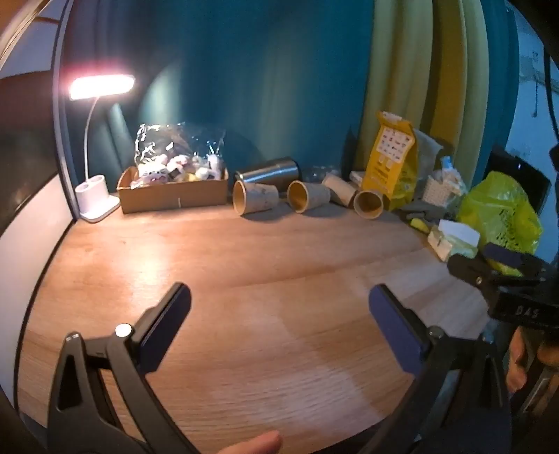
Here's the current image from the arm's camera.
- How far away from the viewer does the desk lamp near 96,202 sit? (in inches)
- Somewhere near 14.1 in.
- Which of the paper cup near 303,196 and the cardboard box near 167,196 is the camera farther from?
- It would be the paper cup.
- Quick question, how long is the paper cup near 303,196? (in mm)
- Maybe 96 mm.
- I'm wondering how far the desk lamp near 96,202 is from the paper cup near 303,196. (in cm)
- About 50.0 cm apart.
